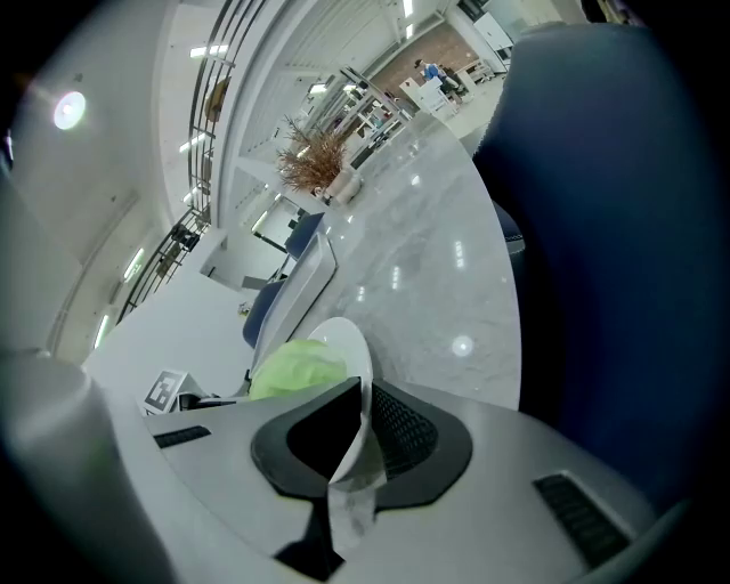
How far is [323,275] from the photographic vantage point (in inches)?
11.76

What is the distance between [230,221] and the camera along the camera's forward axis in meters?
4.067

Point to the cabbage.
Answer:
[299,367]

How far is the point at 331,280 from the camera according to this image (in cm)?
30.4

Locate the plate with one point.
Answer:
(342,345)

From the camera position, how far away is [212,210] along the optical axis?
3.283 metres

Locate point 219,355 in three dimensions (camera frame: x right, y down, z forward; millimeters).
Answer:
(-2274, 910, 2198)

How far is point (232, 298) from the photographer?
8.441ft

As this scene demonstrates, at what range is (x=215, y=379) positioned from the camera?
6.656 feet

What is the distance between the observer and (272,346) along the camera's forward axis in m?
0.315

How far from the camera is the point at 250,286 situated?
1539 mm
